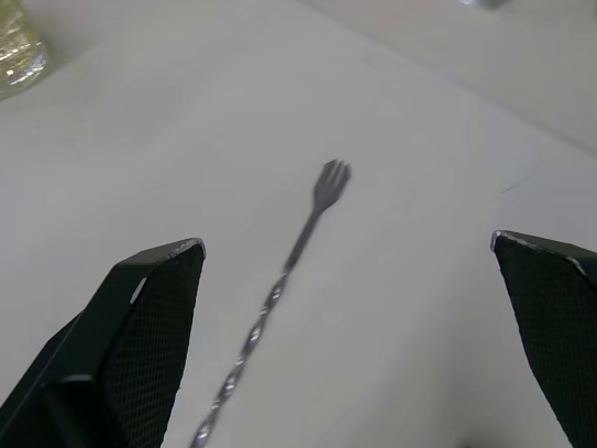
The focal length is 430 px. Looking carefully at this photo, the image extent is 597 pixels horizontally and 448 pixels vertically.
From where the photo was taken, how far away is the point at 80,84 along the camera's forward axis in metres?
0.263

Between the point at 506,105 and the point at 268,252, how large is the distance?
187 mm

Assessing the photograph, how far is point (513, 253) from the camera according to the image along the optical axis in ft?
0.301

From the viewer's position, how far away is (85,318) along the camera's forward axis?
64mm

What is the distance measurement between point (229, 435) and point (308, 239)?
0.094 meters

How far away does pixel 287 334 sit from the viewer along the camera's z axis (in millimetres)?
190

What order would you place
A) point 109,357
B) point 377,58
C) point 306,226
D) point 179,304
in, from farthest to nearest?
point 377,58 → point 306,226 → point 179,304 → point 109,357

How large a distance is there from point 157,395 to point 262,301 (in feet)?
0.411

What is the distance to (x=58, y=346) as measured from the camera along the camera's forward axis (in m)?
0.061

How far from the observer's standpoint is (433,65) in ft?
0.952

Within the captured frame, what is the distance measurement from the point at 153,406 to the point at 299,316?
12.6cm

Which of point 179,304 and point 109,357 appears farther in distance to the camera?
point 179,304

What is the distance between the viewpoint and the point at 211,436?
167 millimetres

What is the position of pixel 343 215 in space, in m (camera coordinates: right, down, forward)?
(0.023, -0.005, 0.224)

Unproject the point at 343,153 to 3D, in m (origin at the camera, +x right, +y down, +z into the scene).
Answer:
(0.026, -0.040, 0.245)

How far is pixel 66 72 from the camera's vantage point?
0.877ft

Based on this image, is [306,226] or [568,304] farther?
[306,226]

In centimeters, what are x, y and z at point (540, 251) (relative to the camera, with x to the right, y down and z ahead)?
(4.6, 0.5, 8.1)

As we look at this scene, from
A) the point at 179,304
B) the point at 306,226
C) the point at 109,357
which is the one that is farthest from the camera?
the point at 306,226

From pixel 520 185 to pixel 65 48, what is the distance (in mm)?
294

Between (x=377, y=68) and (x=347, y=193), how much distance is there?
10.6 centimetres

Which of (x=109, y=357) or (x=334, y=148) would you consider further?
(x=334, y=148)

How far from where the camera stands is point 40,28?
0.286m
